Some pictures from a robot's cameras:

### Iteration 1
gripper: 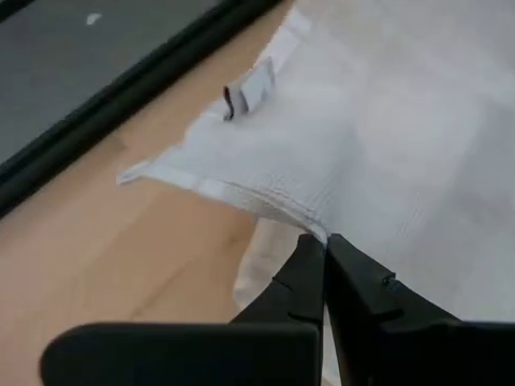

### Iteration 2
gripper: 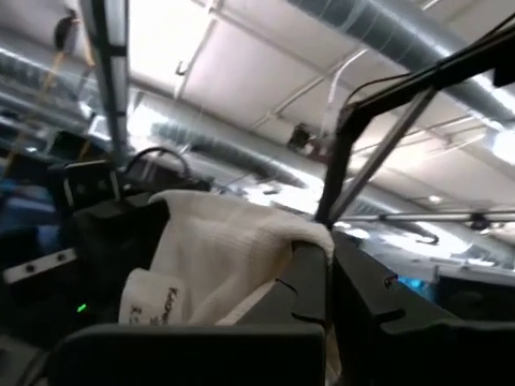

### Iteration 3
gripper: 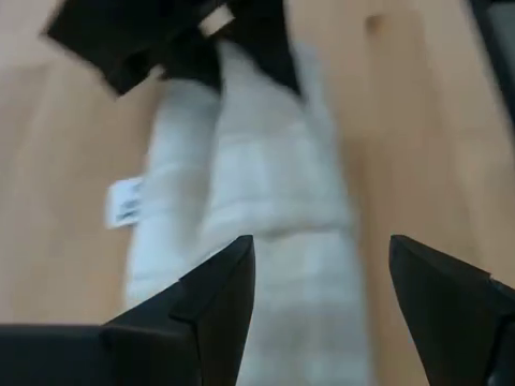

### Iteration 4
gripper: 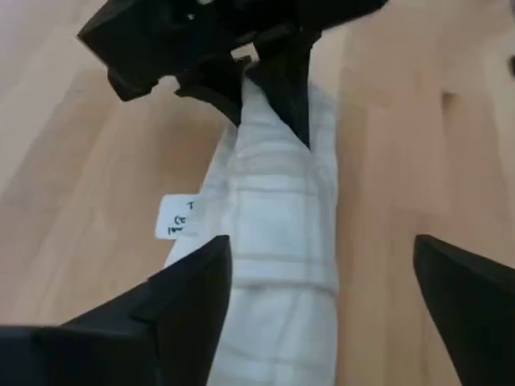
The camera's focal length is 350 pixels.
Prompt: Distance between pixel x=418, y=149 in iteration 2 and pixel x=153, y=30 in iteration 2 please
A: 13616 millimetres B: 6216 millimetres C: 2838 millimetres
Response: C

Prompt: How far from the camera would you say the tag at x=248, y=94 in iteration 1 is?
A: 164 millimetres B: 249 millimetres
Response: A

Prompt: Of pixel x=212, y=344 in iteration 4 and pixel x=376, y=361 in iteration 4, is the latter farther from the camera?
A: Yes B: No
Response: A

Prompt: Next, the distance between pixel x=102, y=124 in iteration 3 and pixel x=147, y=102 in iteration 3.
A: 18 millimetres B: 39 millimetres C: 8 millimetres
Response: B

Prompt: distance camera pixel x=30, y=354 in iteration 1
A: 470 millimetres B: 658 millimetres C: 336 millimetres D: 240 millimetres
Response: D

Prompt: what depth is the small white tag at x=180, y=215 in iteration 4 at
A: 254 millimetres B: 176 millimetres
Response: A

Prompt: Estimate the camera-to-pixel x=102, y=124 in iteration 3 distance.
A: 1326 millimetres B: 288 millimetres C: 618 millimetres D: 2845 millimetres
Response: B

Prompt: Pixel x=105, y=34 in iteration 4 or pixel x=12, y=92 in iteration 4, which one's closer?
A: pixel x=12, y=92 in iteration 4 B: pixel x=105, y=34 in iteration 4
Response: B

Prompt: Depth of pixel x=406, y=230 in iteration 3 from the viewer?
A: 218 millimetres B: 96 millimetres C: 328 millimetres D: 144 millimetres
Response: A

